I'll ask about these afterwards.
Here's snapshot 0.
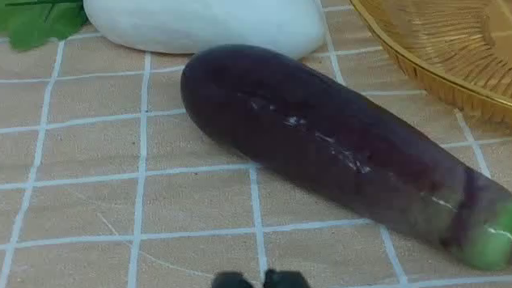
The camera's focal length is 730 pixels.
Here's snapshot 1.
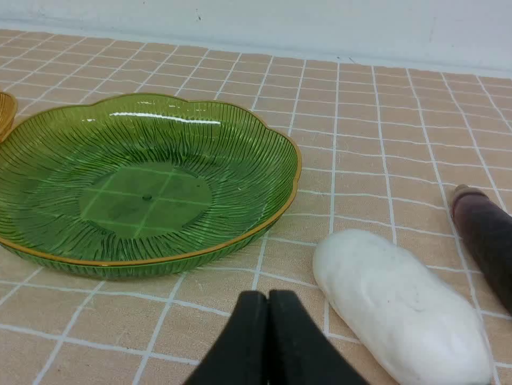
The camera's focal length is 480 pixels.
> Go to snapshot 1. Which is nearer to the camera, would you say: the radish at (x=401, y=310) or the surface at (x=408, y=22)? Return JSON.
{"value": "radish at (x=401, y=310)"}
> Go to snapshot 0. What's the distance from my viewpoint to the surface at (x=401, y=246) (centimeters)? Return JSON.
{"value_cm": 26.9}
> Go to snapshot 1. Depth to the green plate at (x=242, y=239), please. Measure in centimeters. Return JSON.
{"value_cm": 31.5}
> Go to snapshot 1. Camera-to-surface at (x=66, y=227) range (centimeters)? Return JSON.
{"value_cm": 36.9}
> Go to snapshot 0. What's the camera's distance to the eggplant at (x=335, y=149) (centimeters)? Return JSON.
{"value_cm": 26.7}
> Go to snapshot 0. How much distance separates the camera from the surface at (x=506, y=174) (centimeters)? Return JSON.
{"value_cm": 29.6}
